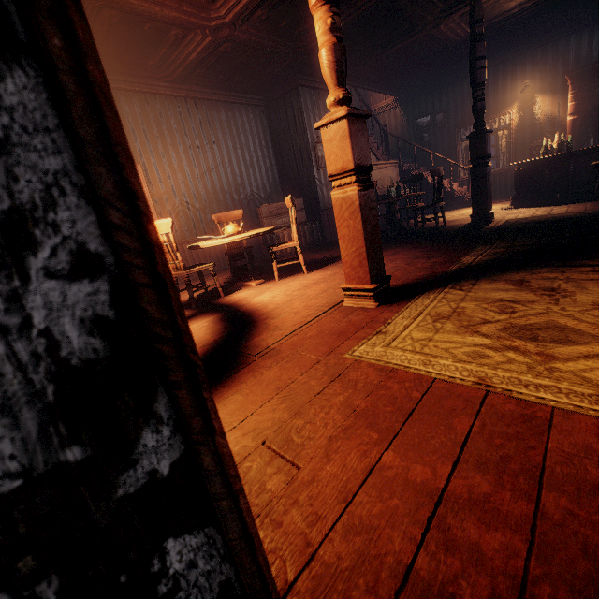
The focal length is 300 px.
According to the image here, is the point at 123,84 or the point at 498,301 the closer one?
the point at 498,301

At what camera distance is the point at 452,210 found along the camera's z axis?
9227 millimetres

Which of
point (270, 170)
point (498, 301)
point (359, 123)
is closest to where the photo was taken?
point (498, 301)

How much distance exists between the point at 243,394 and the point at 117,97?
6486mm

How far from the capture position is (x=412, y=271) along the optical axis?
3.66m

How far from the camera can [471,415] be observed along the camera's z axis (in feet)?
4.30

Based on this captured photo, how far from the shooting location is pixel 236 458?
4.43 ft

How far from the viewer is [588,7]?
6738 millimetres

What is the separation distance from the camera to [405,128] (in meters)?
10.8

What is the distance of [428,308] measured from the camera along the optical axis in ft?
7.94

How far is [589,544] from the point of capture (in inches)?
31.5

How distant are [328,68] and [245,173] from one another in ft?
18.9

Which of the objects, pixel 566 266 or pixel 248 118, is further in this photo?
pixel 248 118

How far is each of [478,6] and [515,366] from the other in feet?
21.2

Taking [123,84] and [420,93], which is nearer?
[123,84]

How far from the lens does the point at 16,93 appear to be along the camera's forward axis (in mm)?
244

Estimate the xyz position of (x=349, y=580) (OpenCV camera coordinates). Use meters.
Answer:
(0.14, 0.78, 0.83)

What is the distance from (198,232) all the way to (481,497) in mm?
6929

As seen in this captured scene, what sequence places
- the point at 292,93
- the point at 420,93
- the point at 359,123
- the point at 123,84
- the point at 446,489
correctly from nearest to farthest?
the point at 446,489 < the point at 359,123 < the point at 123,84 < the point at 292,93 < the point at 420,93

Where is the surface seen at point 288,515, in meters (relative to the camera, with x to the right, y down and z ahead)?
(-0.04, 0.75, 1.05)

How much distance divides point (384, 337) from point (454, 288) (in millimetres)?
1051

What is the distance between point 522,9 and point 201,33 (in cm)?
662

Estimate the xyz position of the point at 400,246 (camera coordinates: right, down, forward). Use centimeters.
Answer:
(181, -95, 539)
